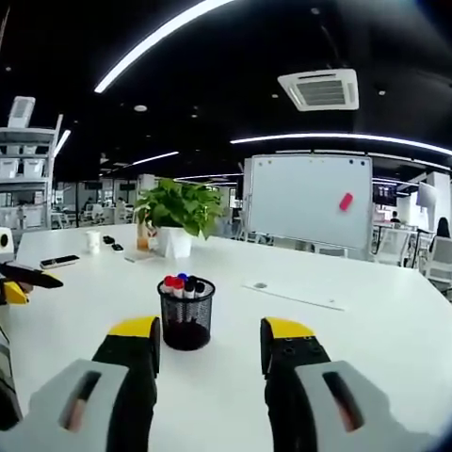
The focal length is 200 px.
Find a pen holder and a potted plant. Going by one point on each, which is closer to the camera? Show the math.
Pen holder: at (185, 315), depth ≈ 26.7 cm
Potted plant: at (183, 211), depth ≈ 73.3 cm
Depths: 26.7 < 73.3
Closer: pen holder
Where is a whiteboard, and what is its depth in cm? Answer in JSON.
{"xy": [298, 192], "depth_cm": 121.9}
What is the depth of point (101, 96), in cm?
232.2
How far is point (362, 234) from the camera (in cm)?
93.3
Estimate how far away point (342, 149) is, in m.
3.53
